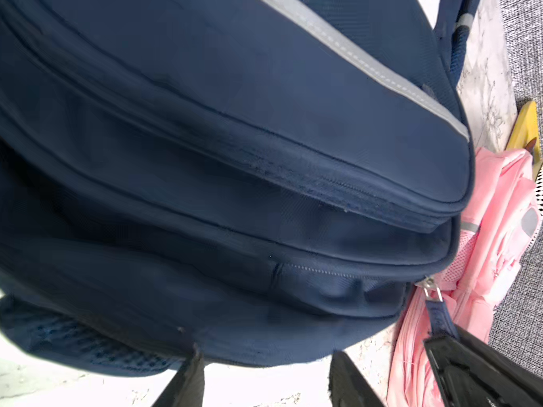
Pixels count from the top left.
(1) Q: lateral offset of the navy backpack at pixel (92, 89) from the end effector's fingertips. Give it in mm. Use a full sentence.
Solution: The off-center distance of the navy backpack at pixel (92, 89) from the gripper centerline is 47 millimetres left.
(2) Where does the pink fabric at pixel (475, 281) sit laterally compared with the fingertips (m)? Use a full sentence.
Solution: Measured sideways from the fingers, the position of the pink fabric at pixel (475, 281) is 0.26 metres right.
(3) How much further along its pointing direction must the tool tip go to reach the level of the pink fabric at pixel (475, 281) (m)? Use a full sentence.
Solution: For the fingertips to be even with the pink fabric at pixel (475, 281), the arm must advance 0.19 metres.
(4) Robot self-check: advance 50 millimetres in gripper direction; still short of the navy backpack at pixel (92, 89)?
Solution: no
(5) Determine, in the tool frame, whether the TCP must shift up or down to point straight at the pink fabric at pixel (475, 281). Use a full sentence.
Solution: In gripper coordinates, the vertical direction toward the pink fabric at pixel (475, 281) is down.
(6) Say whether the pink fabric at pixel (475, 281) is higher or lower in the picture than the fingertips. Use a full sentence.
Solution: The pink fabric at pixel (475, 281) is higher in the picture.
